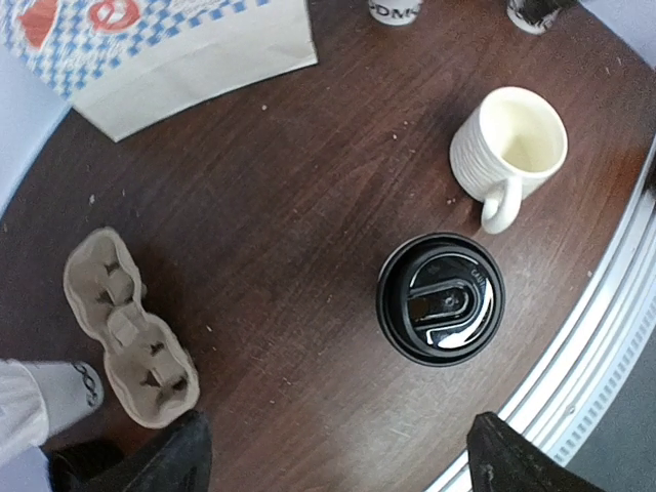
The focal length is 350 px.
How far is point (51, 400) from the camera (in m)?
0.240
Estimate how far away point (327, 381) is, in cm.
32.5
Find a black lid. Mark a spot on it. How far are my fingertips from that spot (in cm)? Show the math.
Where the fingertips would meet: pixel (341, 435), depth ≈ 9.3 cm
Black lid: pixel (441, 299), depth ≈ 20.7 cm
Ahead = object depth - fingertip depth = 20.7 - 9.3 = 11.4 cm
Right of the fingertips ≈ 6.3 cm
Down from the fingertips ≈ -2.6 cm
Straight-line distance = √(ahead² + right² + down²) = √(11.4² + 6.3² + (-2.6)²) = 13.3 cm
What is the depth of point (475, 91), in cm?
35.5
